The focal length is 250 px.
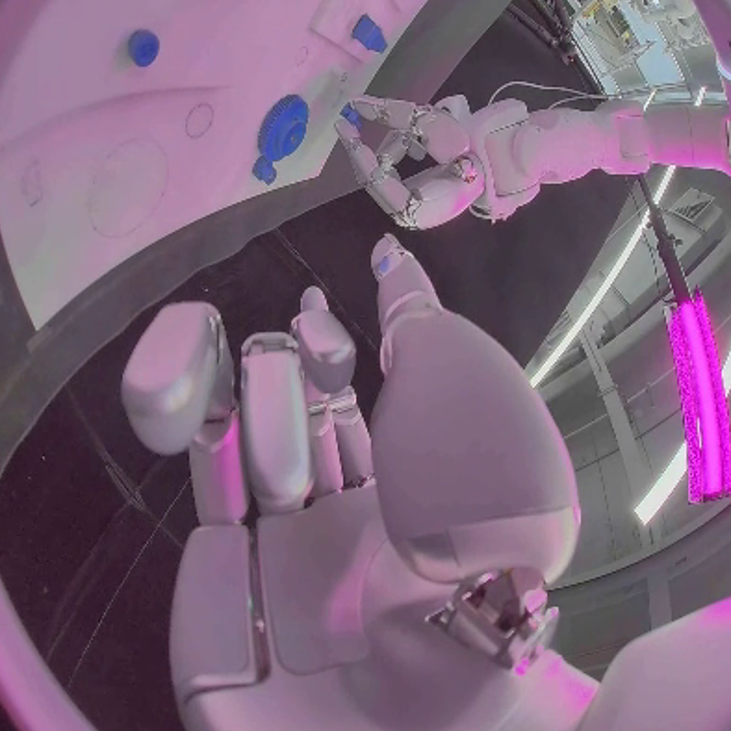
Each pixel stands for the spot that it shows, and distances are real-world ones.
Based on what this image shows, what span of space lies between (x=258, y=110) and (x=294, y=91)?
4.3cm

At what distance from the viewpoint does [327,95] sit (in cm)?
22.3

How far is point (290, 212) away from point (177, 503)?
61.8cm

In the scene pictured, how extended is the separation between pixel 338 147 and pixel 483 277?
0.728m

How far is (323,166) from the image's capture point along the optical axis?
14.54 inches

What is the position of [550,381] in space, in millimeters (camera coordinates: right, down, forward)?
(2055, 184, 2331)

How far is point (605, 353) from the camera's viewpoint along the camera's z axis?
1.772 m

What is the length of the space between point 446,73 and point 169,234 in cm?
70.2

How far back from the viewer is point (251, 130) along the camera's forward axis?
0.581 feet

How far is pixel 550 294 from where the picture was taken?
0.864m

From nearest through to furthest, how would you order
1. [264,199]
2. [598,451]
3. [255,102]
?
[255,102] → [264,199] → [598,451]

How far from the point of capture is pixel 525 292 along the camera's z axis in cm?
88.4

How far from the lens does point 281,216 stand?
370mm

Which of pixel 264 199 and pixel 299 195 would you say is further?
pixel 299 195

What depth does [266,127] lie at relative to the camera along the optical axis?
7.19 inches

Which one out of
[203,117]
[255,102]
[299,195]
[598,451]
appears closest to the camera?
[203,117]

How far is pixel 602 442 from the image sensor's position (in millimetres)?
1721

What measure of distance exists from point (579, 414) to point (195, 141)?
10.134 ft

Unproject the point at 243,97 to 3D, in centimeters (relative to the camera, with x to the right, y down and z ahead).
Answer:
(-10.3, -16.8, 14.1)

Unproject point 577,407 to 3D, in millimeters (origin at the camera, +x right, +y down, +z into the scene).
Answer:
(2253, 416, 2073)

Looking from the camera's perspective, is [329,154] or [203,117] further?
[329,154]

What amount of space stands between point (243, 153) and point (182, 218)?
0.250 feet

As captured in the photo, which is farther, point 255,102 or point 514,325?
point 514,325
